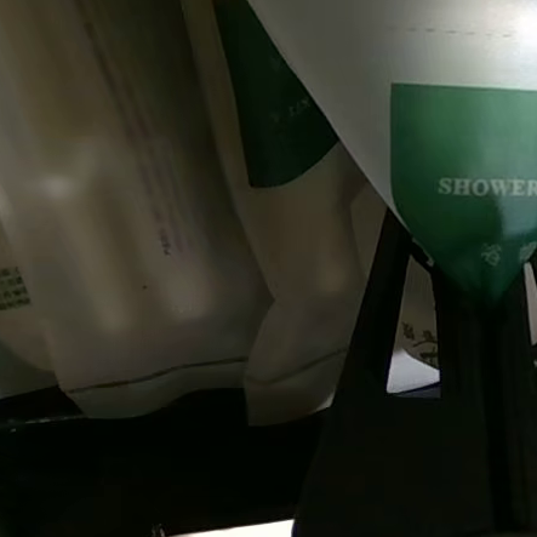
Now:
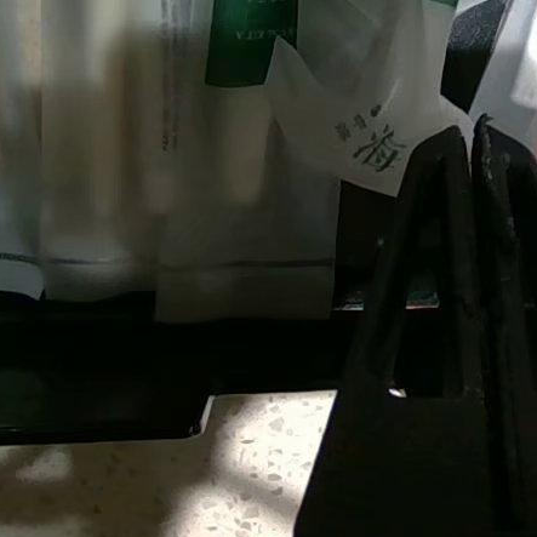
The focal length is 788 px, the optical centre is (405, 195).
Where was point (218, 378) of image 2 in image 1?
[160, 522]
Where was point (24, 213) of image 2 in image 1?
out of view
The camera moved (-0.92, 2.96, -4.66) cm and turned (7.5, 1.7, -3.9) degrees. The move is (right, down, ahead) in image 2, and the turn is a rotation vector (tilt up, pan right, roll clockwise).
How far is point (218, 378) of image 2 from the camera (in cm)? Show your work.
In image 1: (160, 522)
Lens distortion: small
With the camera's turn undone = (160, 522) rotated by (-7.5, -1.7, 3.9) degrees = (90, 635)
Shift in y = 635 - 378 = 257 px
Pixels from centre = 635 - 195 = 440 px
Depth = (focal length × move down - pixels from centre × move ahead) / shift = (788 × 2.96 - 440 × (-4.66)) / 257 = (2332.48 - (-2050.4)) / 257 = 4382.88 / 257 = 17.1 cm
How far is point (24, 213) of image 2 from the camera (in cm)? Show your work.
In image 1: out of view, so can't triangulate
Estimated depth ≈ 17.1 cm
